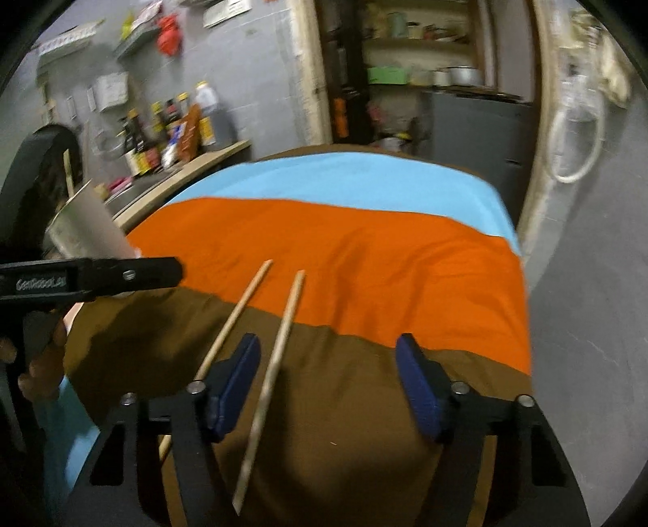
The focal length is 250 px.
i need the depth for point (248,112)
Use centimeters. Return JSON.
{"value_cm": 64.5}

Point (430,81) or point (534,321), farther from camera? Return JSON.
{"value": "point (430,81)"}

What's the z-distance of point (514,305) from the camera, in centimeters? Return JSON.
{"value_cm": 16.2}

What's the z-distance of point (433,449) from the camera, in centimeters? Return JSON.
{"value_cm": 9.4}

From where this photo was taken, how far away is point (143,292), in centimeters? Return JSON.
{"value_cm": 20.5}

